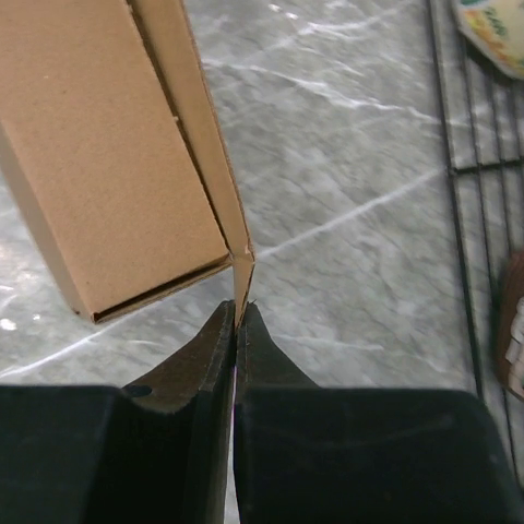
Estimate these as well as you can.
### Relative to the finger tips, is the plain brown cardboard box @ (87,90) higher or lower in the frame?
higher

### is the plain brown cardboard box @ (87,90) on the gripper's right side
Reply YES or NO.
NO

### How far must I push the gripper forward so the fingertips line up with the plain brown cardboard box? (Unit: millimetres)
46 millimetres

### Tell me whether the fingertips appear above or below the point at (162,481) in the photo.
above

